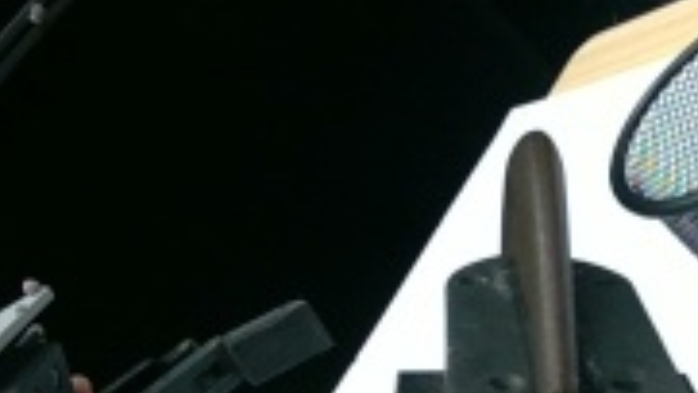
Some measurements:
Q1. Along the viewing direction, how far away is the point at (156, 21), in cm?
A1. 127.7 centimetres

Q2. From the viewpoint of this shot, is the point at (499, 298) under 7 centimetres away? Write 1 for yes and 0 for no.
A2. 0

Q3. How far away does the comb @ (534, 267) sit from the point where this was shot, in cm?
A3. 9.5 centimetres

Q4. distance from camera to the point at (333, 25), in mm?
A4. 1420 millimetres

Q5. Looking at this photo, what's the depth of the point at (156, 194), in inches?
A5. 49.5 inches

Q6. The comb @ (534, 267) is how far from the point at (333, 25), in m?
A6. 1.356 metres

